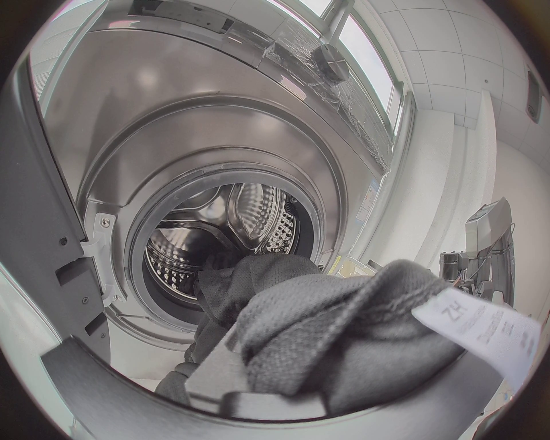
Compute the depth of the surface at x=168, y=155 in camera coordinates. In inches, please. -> ~4.6 in
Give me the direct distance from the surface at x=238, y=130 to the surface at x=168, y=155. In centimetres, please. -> ~7.5 cm
